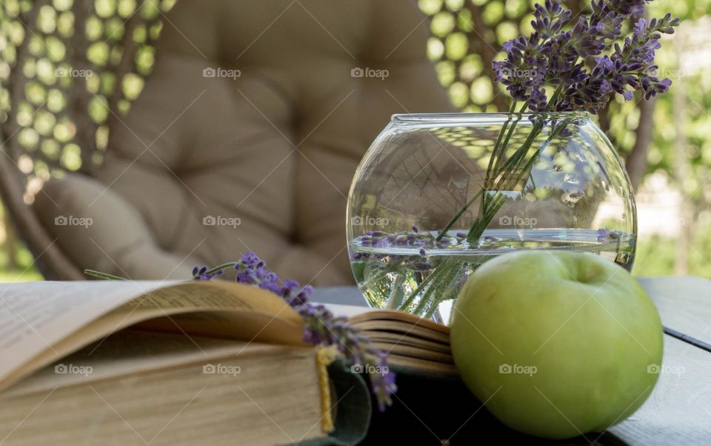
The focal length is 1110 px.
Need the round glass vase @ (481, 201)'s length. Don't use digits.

Fourteen centimetres

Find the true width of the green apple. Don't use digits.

Eight centimetres

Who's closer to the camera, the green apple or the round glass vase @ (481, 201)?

The green apple

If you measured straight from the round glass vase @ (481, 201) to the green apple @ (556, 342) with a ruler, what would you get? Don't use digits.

Twelve centimetres

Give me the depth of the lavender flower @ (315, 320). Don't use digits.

Forty-two centimetres

